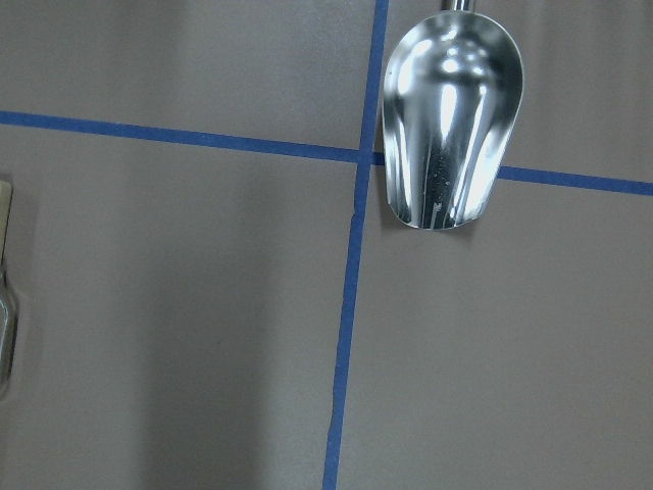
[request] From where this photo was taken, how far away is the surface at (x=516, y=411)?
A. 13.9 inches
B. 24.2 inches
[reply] A
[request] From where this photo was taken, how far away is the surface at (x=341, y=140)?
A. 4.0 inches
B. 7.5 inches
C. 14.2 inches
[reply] C
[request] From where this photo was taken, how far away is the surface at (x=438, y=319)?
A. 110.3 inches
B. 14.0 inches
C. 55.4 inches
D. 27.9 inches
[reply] B
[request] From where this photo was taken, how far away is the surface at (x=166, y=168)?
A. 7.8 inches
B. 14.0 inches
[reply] B
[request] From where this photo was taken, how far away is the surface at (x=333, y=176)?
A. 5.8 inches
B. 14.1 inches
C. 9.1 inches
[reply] B
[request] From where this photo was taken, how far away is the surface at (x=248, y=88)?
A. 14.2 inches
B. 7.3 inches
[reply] A
